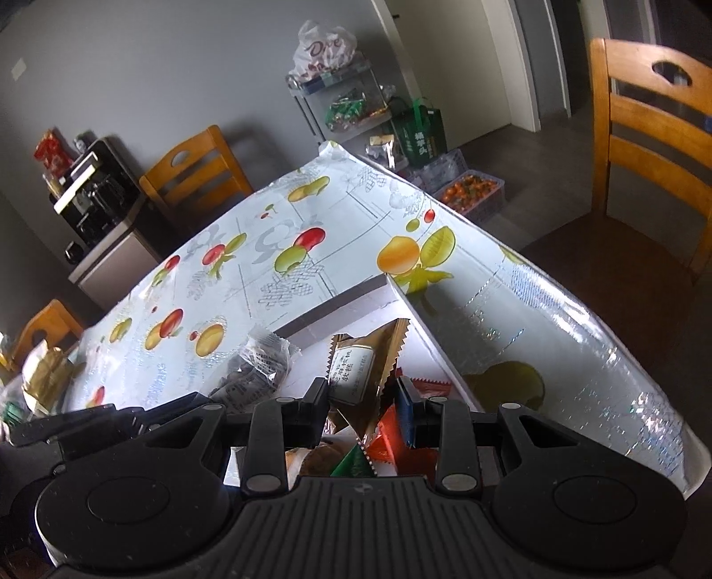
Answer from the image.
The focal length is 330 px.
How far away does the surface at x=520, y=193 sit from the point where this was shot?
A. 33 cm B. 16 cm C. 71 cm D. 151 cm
D.
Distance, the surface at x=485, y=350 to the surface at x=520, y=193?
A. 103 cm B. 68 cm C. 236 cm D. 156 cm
D.
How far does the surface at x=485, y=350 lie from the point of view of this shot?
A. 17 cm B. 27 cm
B.
